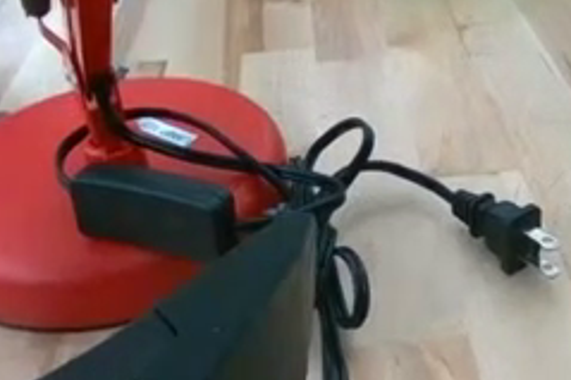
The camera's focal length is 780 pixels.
Teleop here, how wide is the black plug-in charger block at pixel (156, 209) so I can set the jaws?
(A) 0.074 m
(B) 0.016 m
(C) 0.045 m
(D) 0.027 m
(D) 0.027 m
In this picture, how far from the camera is the black plug-in charger block at pixel (156, 209)?
(A) 0.129 m
(B) 0.260 m
(B) 0.260 m
